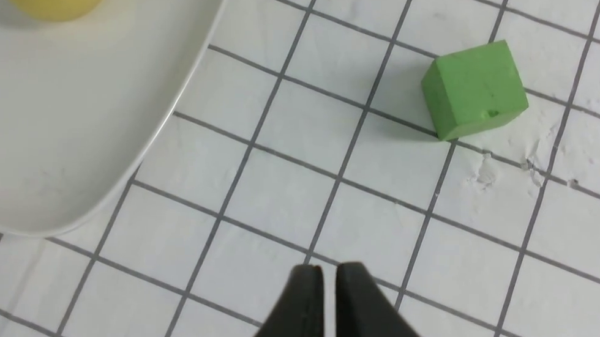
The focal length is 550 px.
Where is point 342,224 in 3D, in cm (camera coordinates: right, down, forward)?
(2.2, 2.8, 28.1)

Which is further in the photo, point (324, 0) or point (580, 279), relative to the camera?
point (324, 0)

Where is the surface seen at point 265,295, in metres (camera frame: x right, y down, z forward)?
(-0.017, 0.062, 0.274)

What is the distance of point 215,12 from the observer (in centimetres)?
28.1

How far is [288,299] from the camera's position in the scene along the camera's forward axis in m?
0.098

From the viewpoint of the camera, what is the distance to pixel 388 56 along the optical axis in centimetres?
29.8

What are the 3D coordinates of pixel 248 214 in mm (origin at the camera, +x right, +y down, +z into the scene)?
(-26, 23, 282)

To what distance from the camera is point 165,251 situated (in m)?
0.279

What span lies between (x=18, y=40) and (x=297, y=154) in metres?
0.158

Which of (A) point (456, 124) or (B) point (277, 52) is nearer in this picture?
(A) point (456, 124)

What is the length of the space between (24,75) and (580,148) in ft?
0.950

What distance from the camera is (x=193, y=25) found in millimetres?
290

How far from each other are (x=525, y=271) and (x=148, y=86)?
0.212 m

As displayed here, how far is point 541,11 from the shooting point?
0.995 feet

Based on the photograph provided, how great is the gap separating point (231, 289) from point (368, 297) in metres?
0.187

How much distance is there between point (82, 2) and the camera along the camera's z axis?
272mm

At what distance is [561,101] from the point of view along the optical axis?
292 millimetres

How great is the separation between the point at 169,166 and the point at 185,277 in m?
0.057

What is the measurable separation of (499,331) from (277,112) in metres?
0.155

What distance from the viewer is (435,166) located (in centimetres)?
28.6
